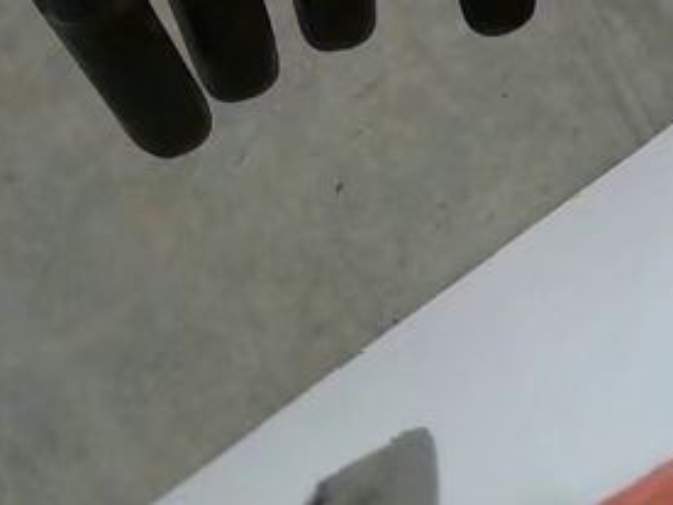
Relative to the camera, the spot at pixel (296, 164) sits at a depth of 644 mm.
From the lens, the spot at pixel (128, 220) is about 635 mm away.
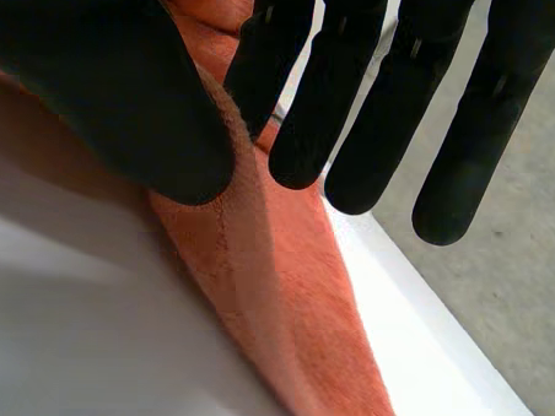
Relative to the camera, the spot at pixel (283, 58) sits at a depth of 143 mm.
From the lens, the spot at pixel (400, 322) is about 375 mm away.
